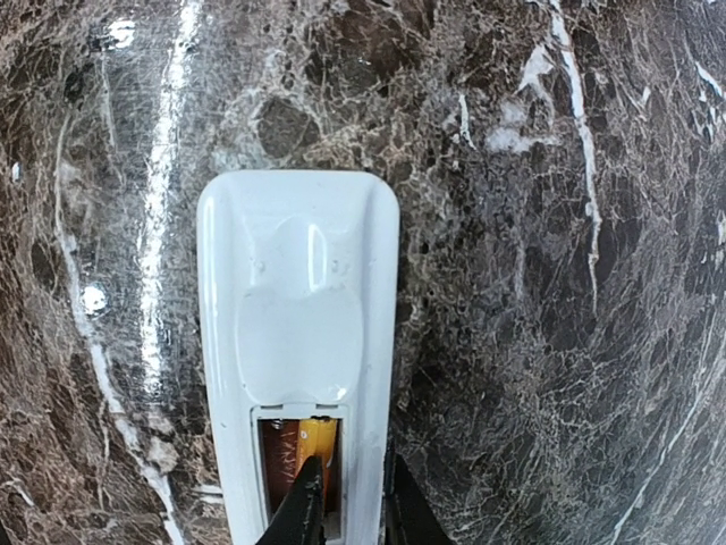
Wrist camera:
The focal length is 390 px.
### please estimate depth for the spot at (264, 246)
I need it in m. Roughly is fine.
The depth is 0.08 meters.

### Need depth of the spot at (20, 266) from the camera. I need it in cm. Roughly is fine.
9 centimeters from the camera.

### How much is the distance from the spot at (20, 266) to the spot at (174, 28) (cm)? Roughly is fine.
9 centimeters or so.

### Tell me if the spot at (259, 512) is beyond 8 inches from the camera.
no

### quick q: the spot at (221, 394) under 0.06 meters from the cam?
no

